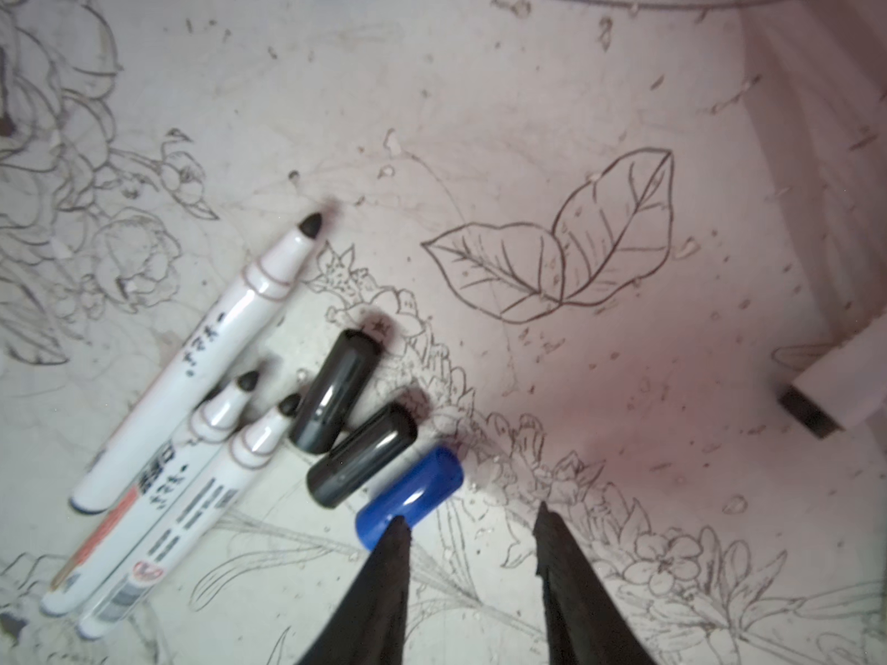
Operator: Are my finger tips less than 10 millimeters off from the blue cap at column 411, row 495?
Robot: no
